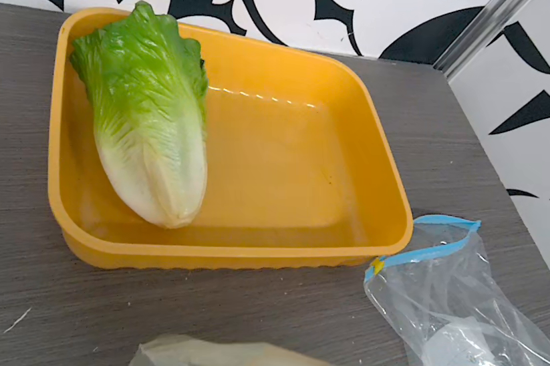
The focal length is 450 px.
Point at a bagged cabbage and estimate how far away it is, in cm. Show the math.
Pixel: (142, 69)
Endpoints: (124, 19), (188, 223)
Size in the image = √((188 - 124)² + (223 - 19)²) = 214 px
True size ≈ 16.8 cm
Depth = focal length · true size / size in the image = 450 · 16.8 / 214 = 35.3 cm
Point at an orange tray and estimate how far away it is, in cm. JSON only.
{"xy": [307, 200], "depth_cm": 51.0}
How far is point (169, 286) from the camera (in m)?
0.405
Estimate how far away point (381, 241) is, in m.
0.473
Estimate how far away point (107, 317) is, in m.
0.369
